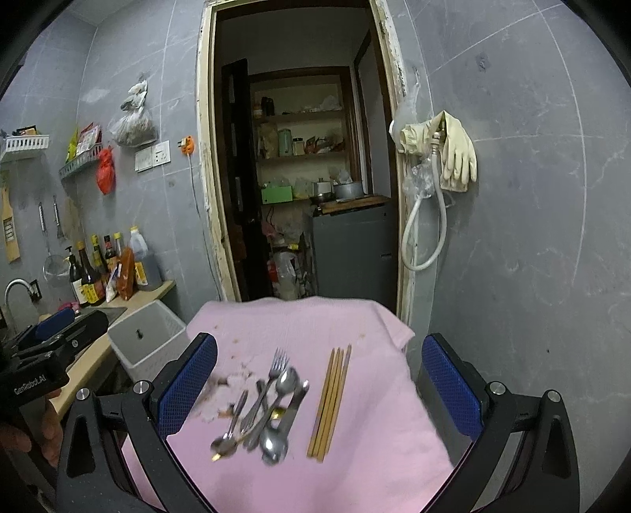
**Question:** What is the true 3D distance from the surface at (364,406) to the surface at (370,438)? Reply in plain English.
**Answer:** Taking depth into account, the surface at (364,406) and the surface at (370,438) are 2.4 inches apart.

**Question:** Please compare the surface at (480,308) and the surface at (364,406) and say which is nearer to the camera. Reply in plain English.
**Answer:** Looking at the surface at (480,308) and the surface at (364,406), the camera sits closer to the surface at (364,406).

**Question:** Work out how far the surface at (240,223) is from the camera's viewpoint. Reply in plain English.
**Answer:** The picture puts the surface at (240,223) at a depth of 60.0 inches.

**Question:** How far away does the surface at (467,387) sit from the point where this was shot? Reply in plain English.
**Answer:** In camera coordinates, the surface at (467,387) has a depth of 2.5 inches.

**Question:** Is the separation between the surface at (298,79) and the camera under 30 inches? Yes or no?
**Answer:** No

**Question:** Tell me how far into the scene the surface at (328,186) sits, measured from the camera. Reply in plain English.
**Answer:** The depth at the surface at (328,186) is 76.4 inches.

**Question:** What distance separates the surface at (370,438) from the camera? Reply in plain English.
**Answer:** The surface at (370,438) lies at roughly 10.0 inches from the camera.

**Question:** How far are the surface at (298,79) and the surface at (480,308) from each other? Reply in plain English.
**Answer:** In the real scene, the surface at (298,79) and the surface at (480,308) are separated by 83.3 inches, point to point.

